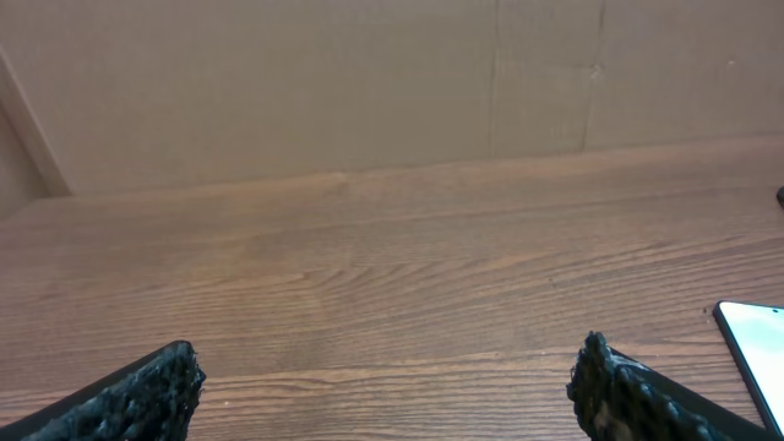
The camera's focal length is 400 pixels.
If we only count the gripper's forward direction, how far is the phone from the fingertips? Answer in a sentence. In the gripper's forward direction, the gap from the tips to the phone measures 15.7 cm.
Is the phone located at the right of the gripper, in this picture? yes
